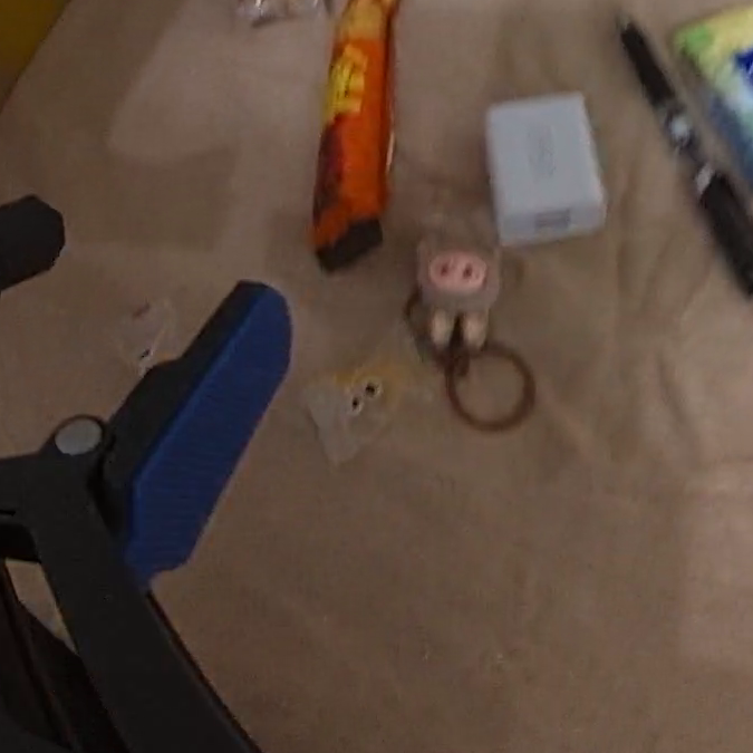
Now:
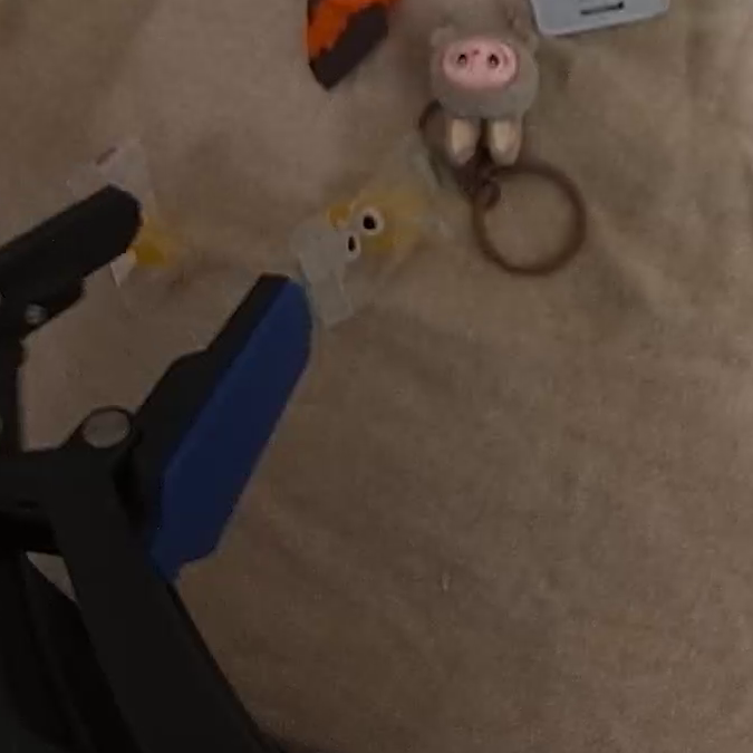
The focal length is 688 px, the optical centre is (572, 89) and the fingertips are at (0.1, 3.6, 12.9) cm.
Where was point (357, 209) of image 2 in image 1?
[360, 378]
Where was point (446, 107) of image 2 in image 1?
[429, 303]
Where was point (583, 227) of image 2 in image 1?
[533, 395]
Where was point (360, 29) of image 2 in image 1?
[359, 235]
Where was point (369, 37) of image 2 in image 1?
[366, 242]
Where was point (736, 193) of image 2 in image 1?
[651, 371]
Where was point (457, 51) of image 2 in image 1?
[440, 263]
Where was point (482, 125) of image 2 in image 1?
[457, 318]
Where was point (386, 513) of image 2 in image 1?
[379, 603]
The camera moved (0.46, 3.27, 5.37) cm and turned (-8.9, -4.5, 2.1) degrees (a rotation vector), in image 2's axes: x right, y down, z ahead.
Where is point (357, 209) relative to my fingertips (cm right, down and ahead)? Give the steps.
Same point in image 1: (360, 378)
Lens distortion: too large to triangulate
Estimated depth ≈ 17.0 cm
Right of the camera ≈ -5.6 cm
Down from the camera ≈ 3.1 cm
From the fingertips = (right, down, depth) − fingertips = (-5.6, 3.1, 17.0) − (0.1, 3.6, 12.9) = (-5.7, -0.5, 4.1) cm
Between the fingers? no
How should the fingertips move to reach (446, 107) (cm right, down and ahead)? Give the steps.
Same point in image 1: (429, 303)
Lens distortion: too large to triangulate
Estimated depth ≈ 17.2 cm
Right of the camera = (x − centre x) × depth ÷ focal length = (446 − 572) × 17.2 ÷ 688 = -3.1 cm
Down from the camera = (y − centre y) × depth ÷ focal length = (107 − 89) × 17.2 ÷ 688 = 0.4 cm
From the fingertips = (right, down, depth) − fingertips = (-3.1, 0.4, 17.2) − (0.1, 3.6, 12.9) = (-3.2, -3.2, 4.3) cm
Between the fingers? no
